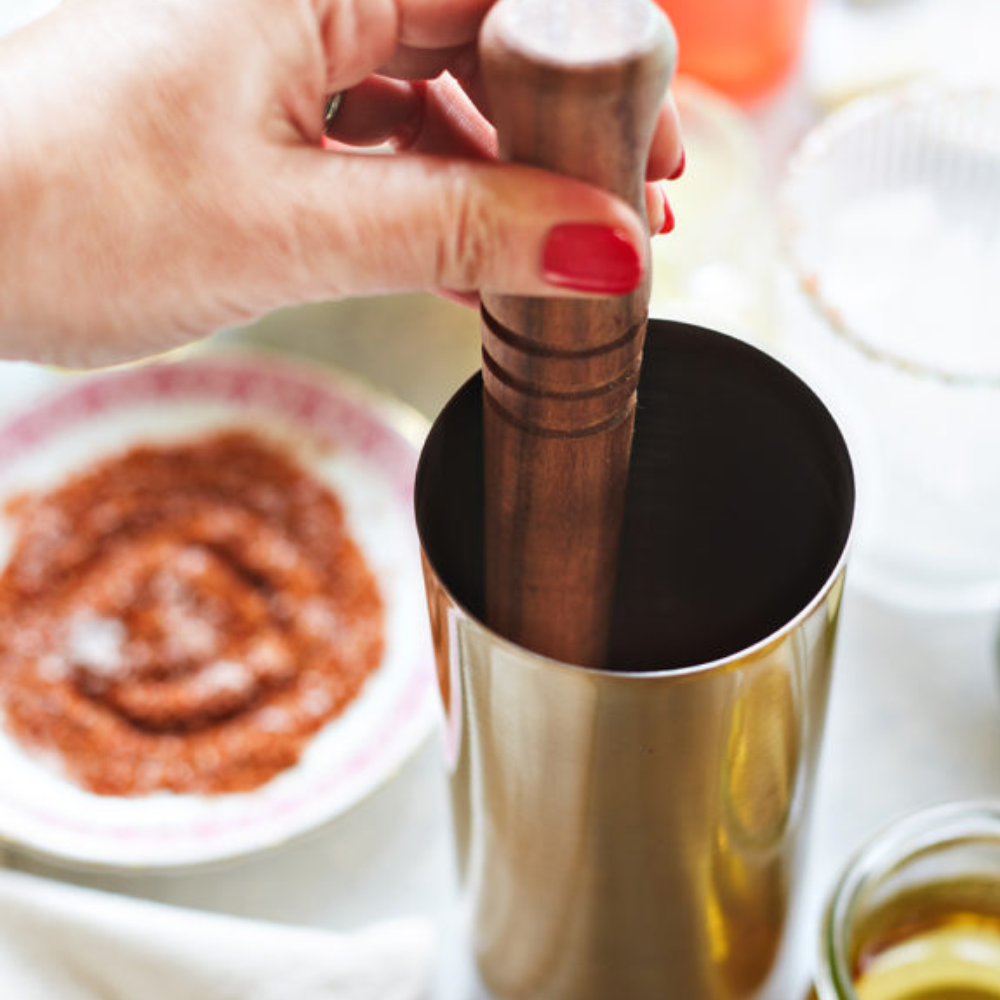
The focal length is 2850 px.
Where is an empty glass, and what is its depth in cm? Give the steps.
Pixel: (973, 326)
Opposite edges: (966, 89), (981, 604)
Apparent size = sqrt((981 - 966)^2 + (604 - 89)^2) = 515 px
Actual size: about 13.2 cm
Distance from the camera = focal length * actual size / apparent size = 2850 * 13.2 / 515 = 73.0 cm
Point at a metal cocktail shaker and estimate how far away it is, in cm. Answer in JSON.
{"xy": [654, 733], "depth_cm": 53.8}
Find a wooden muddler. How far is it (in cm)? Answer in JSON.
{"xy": [564, 343], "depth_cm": 50.8}
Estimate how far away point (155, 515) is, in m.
0.721
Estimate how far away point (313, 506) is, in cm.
72.2
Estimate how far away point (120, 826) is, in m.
0.661
